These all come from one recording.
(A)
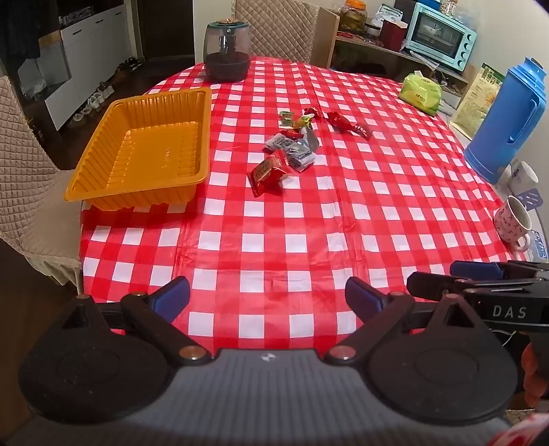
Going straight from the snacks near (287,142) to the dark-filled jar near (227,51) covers 13.0 inches.
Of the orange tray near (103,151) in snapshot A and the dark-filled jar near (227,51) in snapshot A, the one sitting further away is the dark-filled jar.
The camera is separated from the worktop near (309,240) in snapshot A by 13.4 inches.
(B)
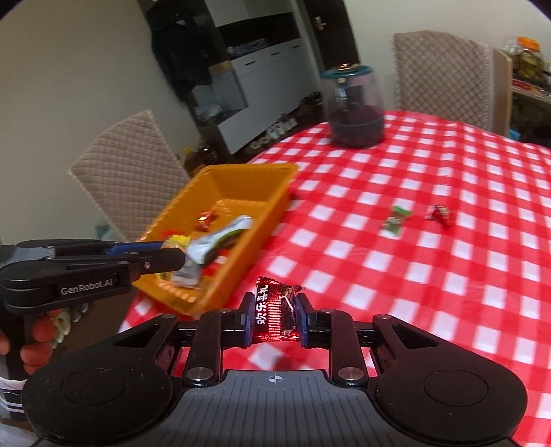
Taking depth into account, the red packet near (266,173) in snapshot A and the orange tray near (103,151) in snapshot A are 11.5 inches apart.
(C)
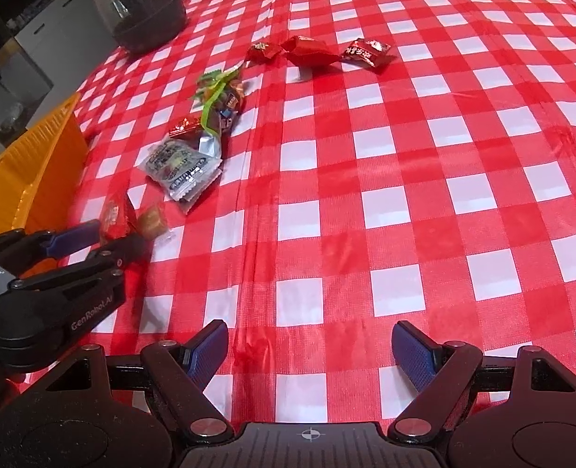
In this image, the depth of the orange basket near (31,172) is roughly 16.1 inches.
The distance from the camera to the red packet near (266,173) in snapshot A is 14.5 inches.
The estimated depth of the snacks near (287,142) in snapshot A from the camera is 17.0 inches.
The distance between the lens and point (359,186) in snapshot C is 8.9 inches.
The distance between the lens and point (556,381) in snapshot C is 2.4 inches.
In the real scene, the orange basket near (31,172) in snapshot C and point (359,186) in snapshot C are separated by 18.5 inches, point to point.
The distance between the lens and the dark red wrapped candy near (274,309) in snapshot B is 5.0 inches.
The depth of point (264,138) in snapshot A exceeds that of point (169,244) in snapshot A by 5.9 inches.
